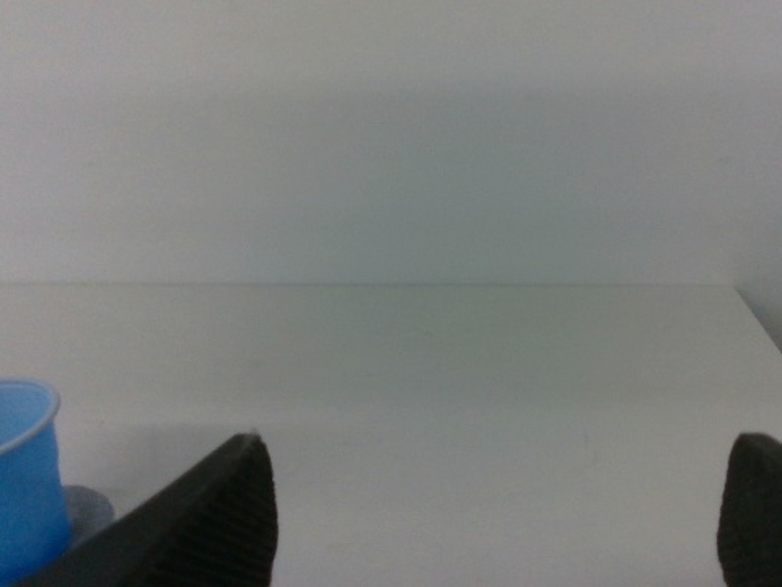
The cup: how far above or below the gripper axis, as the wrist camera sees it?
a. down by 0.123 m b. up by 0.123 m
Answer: a
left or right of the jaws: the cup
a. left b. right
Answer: a
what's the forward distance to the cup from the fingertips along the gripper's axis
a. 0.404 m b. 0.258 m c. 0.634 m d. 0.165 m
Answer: d
